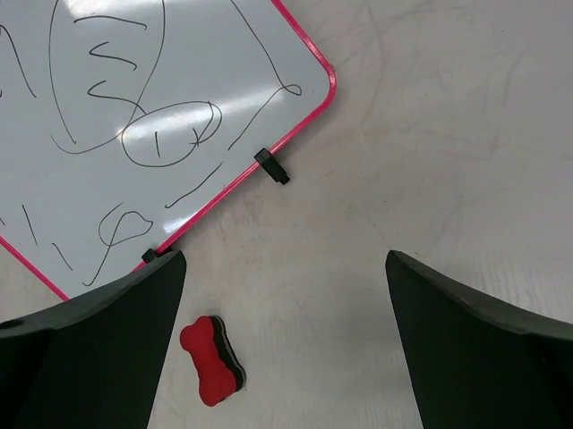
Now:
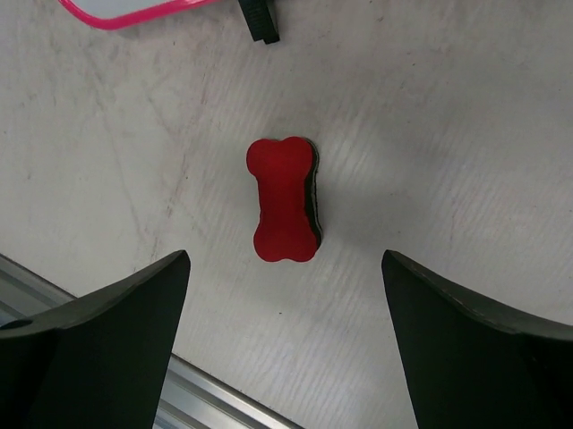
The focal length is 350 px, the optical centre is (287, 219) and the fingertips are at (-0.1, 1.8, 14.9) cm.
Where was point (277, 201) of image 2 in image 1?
[203, 360]
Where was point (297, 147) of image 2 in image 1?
[204, 323]
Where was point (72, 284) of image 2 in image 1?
out of view
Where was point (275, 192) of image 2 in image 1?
[201, 355]
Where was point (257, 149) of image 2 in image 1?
[184, 334]
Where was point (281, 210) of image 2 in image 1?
[207, 365]
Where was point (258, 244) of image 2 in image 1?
[203, 396]
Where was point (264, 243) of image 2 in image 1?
[206, 393]
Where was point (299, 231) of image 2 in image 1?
[222, 373]
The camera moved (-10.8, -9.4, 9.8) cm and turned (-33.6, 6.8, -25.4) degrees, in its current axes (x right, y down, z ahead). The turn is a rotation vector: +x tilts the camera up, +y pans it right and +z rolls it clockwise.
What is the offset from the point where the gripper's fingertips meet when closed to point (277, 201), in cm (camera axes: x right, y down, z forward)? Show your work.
Same point in image 1: (203, 360)
Lens distortion: small
Without the rotation = (203, 360) rotated by (33.6, -6.8, 25.4) degrees = (153, 94)
Shift in x = 153 - 277 = -124 px
Pixels from centre = 153 - 287 = -134 px
Depth = (focal length * move right - pixels from centre * move ahead) / shift = (350 * (-10.8) - (-134) * 9.8) / (-124) = (-3780 - (-1313.2)) / (-124) = -2466.8 / (-124) = 19.9 cm
Right of the camera = (x - centre x) * depth / focal length = (277 - 287) * 19.9 / 350 = -0.6 cm
Down from the camera = (y - centre y) * depth / focal length = (201 - 219) * 19.9 / 350 = -1.0 cm
From the fingertips = (right, down, depth) - fingertips = (-0.6, -1.0, 19.9) - (-0.1, 1.8, 14.9) = (-0.5, -2.8, 5.0) cm
Is that point where the fingertips would close? no
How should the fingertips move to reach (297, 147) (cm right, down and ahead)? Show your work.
Same point in image 1: (204, 323)
Lens distortion: small
Without the rotation = (204, 323) rotated by (33.6, -6.8, 25.4) degrees = (163, 58)
Shift in x = 163 - 297 = -134 px
Pixels from centre = 163 - 287 = -124 px
Depth = (focal length * move right - pixels from centre * move ahead) / shift = (350 * (-10.8) - (-124) * 9.8) / (-134) = (-3780 - (-1215.2)) / (-134) = -2564.8 / (-134) = 19.1 cm
Right of the camera = (x - centre x) * depth / focal length = (297 - 287) * 19.1 / 350 = 0.5 cm
Down from the camera = (y - centre y) * depth / focal length = (147 - 219) * 19.1 / 350 = -3.9 cm
From the fingertips = (right, down, depth) - fingertips = (0.5, -3.9, 19.1) - (-0.1, 1.8, 14.9) = (0.6, -5.7, 4.2) cm
Is that point where the fingertips would close? no
